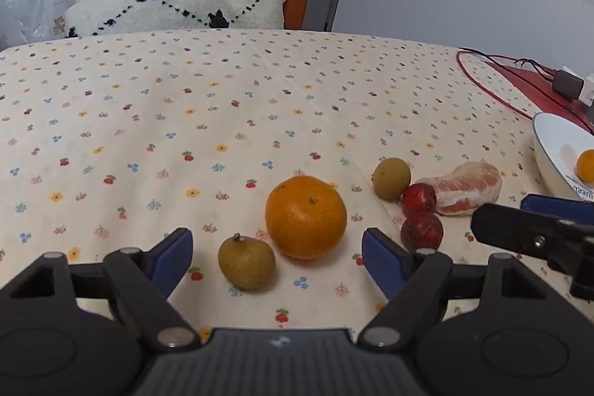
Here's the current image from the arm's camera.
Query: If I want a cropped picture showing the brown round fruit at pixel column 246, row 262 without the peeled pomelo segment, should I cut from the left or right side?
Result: right
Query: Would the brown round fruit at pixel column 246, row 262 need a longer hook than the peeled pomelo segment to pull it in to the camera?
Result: no
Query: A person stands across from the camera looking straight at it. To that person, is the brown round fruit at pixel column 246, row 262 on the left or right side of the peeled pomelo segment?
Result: right
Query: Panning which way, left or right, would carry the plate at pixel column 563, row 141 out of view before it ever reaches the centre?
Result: left
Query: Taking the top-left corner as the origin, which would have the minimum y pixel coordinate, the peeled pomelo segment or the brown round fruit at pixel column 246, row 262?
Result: the peeled pomelo segment
